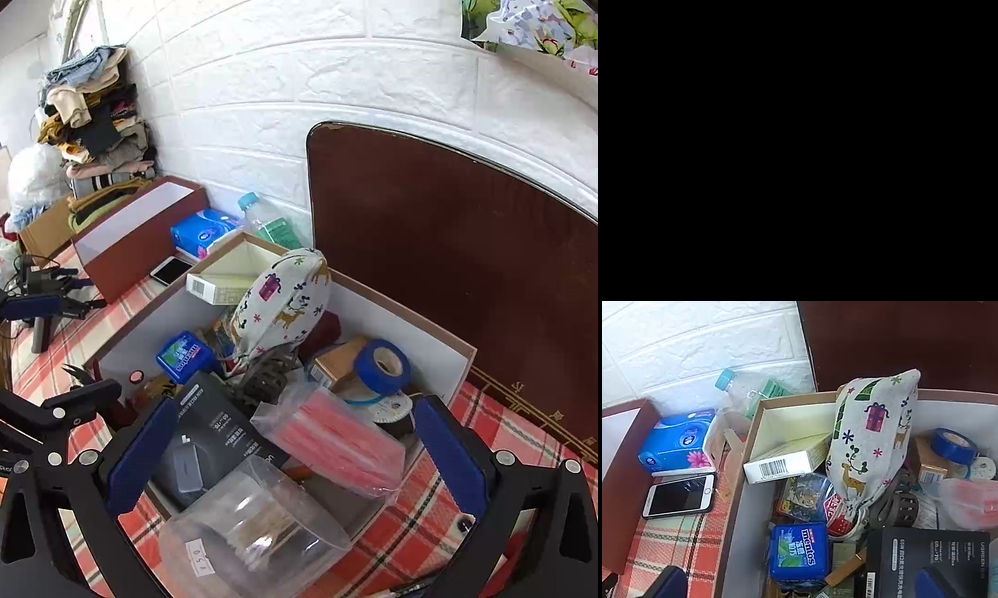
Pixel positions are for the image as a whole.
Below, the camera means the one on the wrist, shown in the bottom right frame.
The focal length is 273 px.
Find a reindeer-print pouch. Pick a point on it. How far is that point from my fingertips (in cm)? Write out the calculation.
Where the fingertips would meet: at (801, 560), depth ≈ 13.1 cm
Reindeer-print pouch: at (868, 440), depth ≈ 22.1 cm
Ahead = object depth - fingertip depth = 22.1 - 13.1 = 9.0 cm
Right of the fingertips ≈ 5.7 cm
Down from the fingertips ≈ -7.5 cm
Distance = √(ahead² + right² + down²) = √(9.0² + 5.7² + (-7.5)²) = 13.0 cm
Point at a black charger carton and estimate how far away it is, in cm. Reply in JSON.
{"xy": [897, 592], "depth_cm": 17.0}
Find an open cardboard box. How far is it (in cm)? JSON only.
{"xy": [736, 538], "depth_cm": 23.6}
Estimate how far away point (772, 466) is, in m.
0.244
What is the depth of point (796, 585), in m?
0.258
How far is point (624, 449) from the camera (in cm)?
35.9
